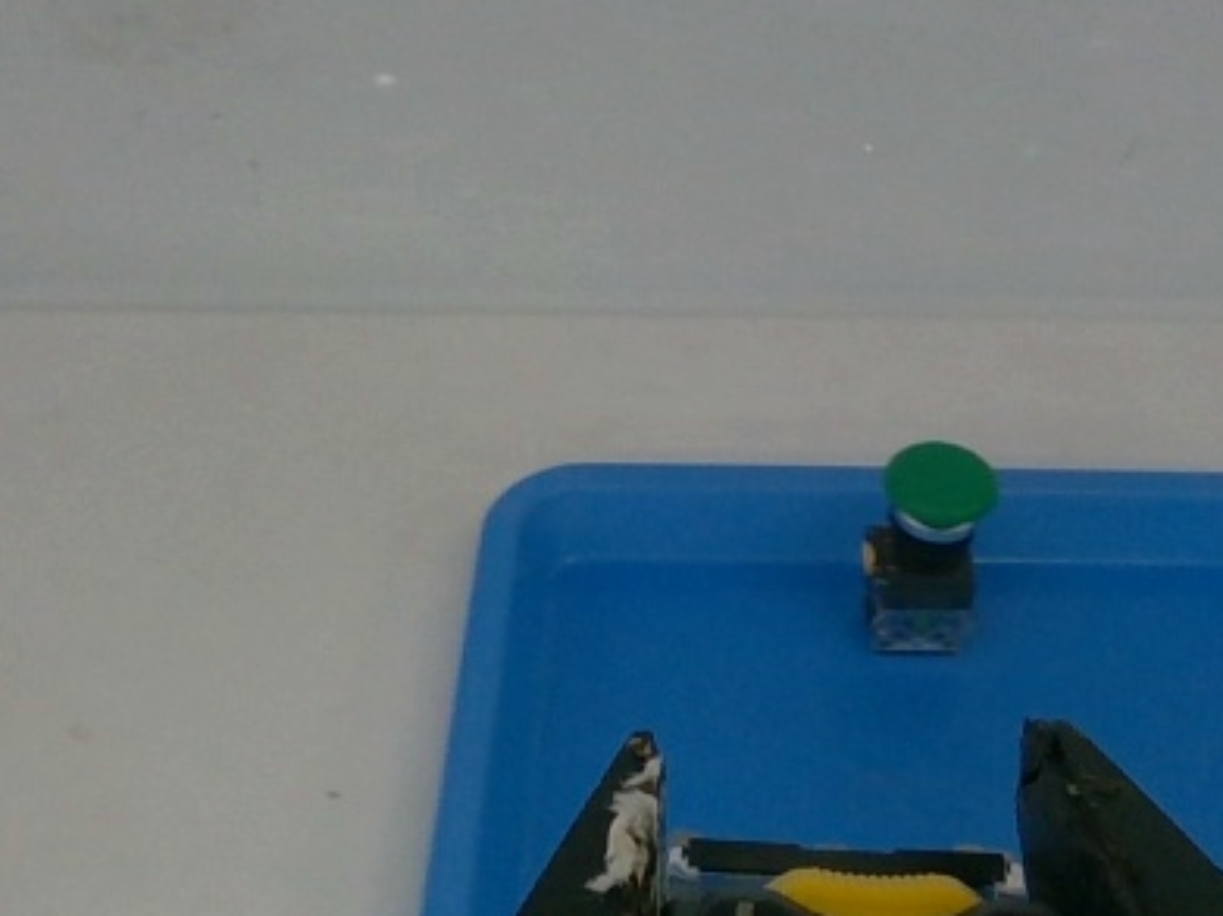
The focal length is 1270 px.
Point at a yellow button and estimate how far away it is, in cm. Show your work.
Pixel: (880, 901)
Edge pixels: (776, 892), (976, 906)
Size in pixels = sqrt((976 - 776)**2 + (906 - 892)**2) = 200 px
Physical size ~ 1.3 cm
Distance = focal length * physical size / size in pixels = 1270 * 1.3 / 200 = 8.3 cm
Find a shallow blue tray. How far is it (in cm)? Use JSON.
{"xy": [1199, 617], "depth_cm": 48.3}
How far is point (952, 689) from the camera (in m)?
0.45
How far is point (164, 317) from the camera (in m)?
0.61
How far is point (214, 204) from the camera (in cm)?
59.4
